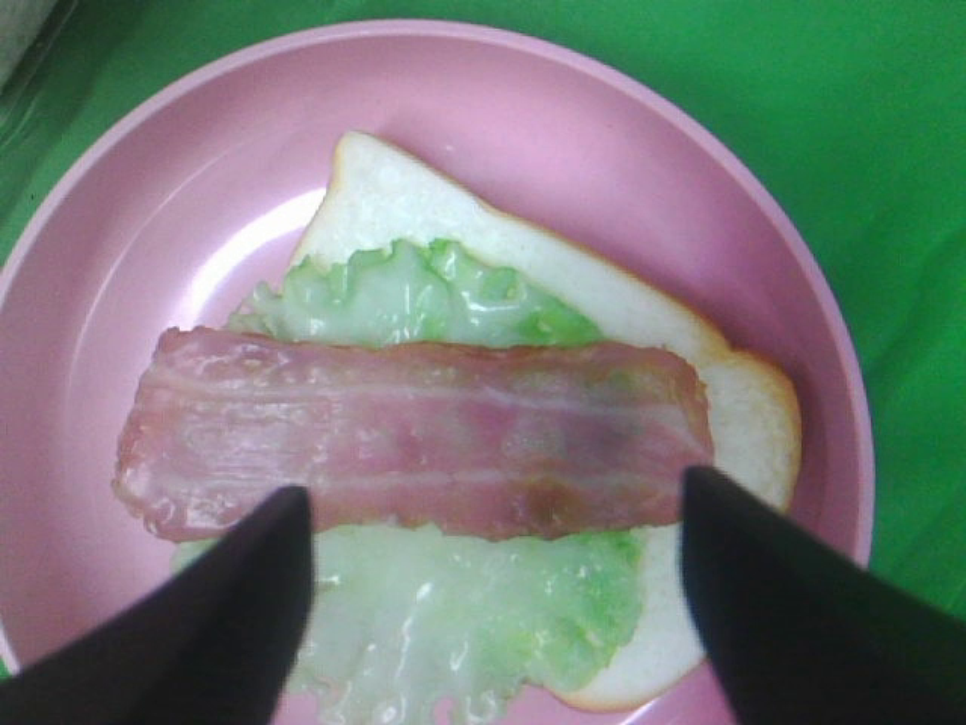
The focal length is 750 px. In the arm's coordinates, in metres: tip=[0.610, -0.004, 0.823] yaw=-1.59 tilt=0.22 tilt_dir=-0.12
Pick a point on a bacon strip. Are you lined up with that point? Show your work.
Bacon strip: pixel (480, 441)
Spot straight below the gripper: (476, 465)
Error right in the picture ≈ 0.001 m
Error up in the picture ≈ 0.005 m
Picture right, in the arm's axes = (cos(yaw), sin(yaw)) = (cos(-1.59), sin(-1.59)) = (-0.019, -1.000)
Picture up, in the arm's axes = (-sin(yaw), cos(yaw)) = (1.000, -0.019)
Move = error right × picture right + error up × picture up = 0.001 × (-0.019, -1.000) + 0.005 × (1.000, -0.019) = (0.005, -0.001) m
New position = tip + move = (0.610, -0.004) + (0.005, -0.001) = (0.615, -0.005) m
Distance to move = √(0.005² + (-0.001)²) = 0.005 m
Lined up (within 0.02 m)? 0.005 < 0.02, so yes
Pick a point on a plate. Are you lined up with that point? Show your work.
Plate: pixel (186, 207)
Spot straight below the gripper: (476, 465)
Error right in the picture ≈ -0.072 m
Error up in the picture ≈ 0.052 m
Picture right, in the arm's axes = (cos(yaw), sin(yaw)) = (cos(-1.59), sin(-1.59)) = (-0.019, -1.000)
Picture up, in the arm's axes = (-sin(yaw), cos(yaw)) = (1.000, -0.019)
Move = error right × picture right + error up × picture up = -0.072 × (-0.019, -1.000) + 0.052 × (1.000, -0.019) = (0.053, 0.071) m
New position = tip + move = (0.610, -0.004) + (0.053, 0.071) = (0.663, 0.067) m
Distance to move = √(0.053² + 0.071²) = 0.089 m
Lined up (within 0.02 m)? 0.089 ≥ 0.02, so no
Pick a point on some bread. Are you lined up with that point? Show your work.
Bread: pixel (384, 197)
Spot straight below the gripper: (476, 465)
Error right in the picture ≈ -0.021 m
Error up in the picture ≈ 0.055 m
Picture right, in the arm's axes = (cos(yaw), sin(yaw)) = (cos(-1.59), sin(-1.59)) = (-0.019, -1.000)
Picture up, in the arm's axes = (-sin(yaw), cos(yaw)) = (1.000, -0.019)
Move = error right × picture right + error up × picture up = -0.021 × (-0.019, -1.000) + 0.055 × (1.000, -0.019) = (0.055, 0.020) m
New position = tip + move = (0.610, -0.004) + (0.055, 0.020) = (0.665, 0.016) m
Distance to move = √(0.055² + 0.020²) = 0.059 m
Lined up (within 0.02 m)? 0.059 ≥ 0.02, so no
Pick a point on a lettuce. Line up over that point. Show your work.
Lettuce: pixel (427, 618)
Spot straight below the gripper: (476, 465)
Error right in the picture ≈ -0.010 m
Error up in the picture ≈ -0.043 m
Picture right, in the arm's axes = (cos(yaw), sin(yaw)) = (cos(-1.59), sin(-1.59)) = (-0.019, -1.000)
Picture up, in the arm's axes = (-sin(yaw), cos(yaw)) = (1.000, -0.019)
Move = error right × picture right + error up × picture up = -0.010 × (-0.019, -1.000) + (-0.043) × (1.000, -0.019) = (-0.043, 0.011) m
New position = tip + move = (0.610, -0.004) + (-0.043, 0.011) = (0.567, 0.007) m
Distance to move = √((-0.043)² + 0.011²) = 0.044 m
Lined up before the move (within 0.02 m)? 0.044 ≥ 0.02, so no
